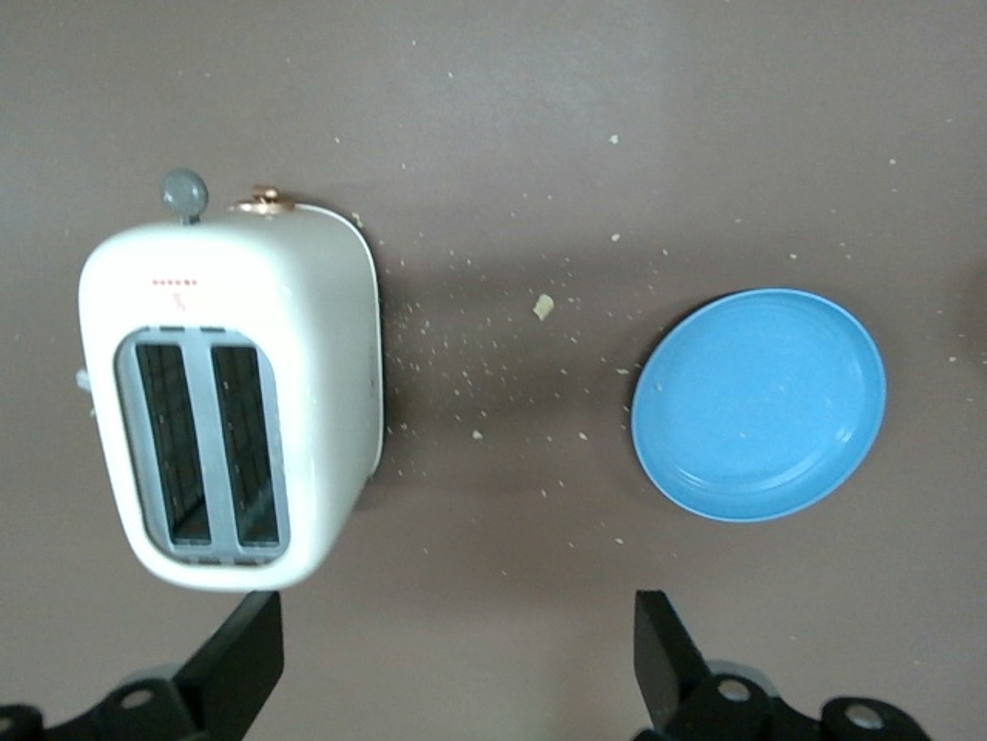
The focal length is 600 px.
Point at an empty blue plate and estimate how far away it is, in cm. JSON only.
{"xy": [759, 405], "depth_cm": 48.6}
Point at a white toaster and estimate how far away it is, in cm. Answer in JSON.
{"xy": [232, 409], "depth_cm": 34.5}
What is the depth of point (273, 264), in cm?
31.0
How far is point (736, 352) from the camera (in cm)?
47.2
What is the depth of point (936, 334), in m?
0.469
